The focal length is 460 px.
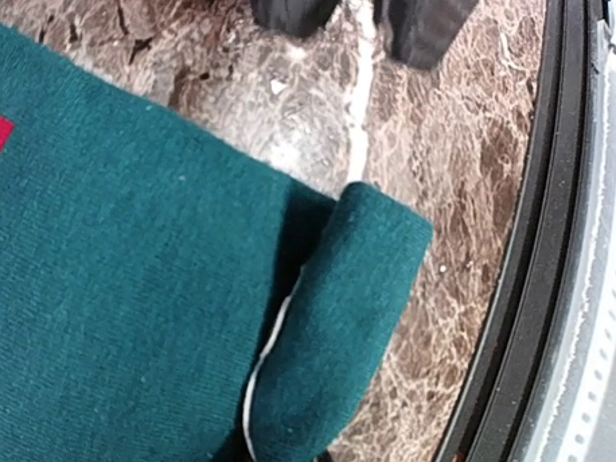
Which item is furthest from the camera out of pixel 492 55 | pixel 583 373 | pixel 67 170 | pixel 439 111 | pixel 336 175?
pixel 583 373

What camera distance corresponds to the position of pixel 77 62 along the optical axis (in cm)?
8.1

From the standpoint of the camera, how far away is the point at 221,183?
0.088 metres

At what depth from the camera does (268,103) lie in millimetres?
105

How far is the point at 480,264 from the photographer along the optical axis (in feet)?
0.478

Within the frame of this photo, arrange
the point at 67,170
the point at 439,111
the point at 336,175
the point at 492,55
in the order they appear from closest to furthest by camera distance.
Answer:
1. the point at 67,170
2. the point at 336,175
3. the point at 439,111
4. the point at 492,55

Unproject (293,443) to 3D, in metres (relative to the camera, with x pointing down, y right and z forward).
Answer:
(0.039, -0.002, 0.079)

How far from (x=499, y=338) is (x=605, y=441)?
141mm

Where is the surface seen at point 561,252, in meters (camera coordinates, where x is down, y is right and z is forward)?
(0.010, 0.111, 0.182)

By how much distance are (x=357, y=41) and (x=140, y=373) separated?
10.1cm

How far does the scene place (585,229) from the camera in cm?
19.3

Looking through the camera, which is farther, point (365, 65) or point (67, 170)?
point (365, 65)

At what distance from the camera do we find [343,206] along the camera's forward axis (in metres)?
0.089

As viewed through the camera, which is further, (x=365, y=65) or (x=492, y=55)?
(x=492, y=55)

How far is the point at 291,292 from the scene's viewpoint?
89 millimetres

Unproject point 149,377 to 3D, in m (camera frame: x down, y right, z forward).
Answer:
(0.026, -0.028, 0.077)

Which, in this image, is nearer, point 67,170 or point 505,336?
point 67,170

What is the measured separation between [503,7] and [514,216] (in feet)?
0.298

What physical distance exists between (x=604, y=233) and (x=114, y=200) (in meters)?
0.222

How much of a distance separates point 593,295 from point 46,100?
225 millimetres

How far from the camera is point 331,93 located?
11.6cm

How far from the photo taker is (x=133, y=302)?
7.7cm

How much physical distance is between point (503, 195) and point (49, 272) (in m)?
0.144
